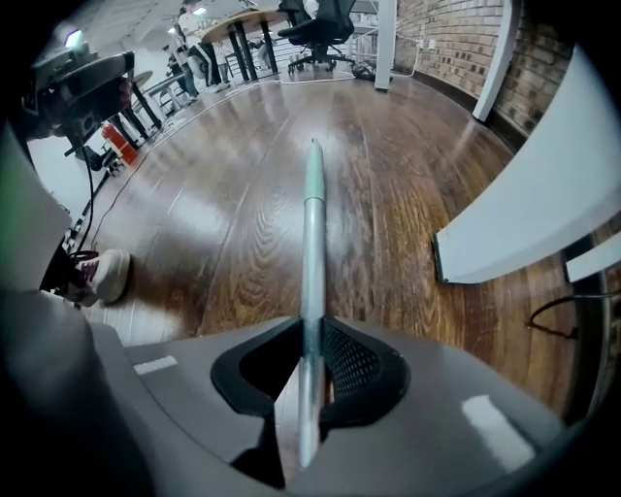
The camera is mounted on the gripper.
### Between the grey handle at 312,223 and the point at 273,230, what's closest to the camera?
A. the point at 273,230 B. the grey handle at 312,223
B

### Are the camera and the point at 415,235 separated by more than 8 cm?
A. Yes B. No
A

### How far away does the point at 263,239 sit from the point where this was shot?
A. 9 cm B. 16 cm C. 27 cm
B

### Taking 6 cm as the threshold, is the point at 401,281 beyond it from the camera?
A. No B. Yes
B

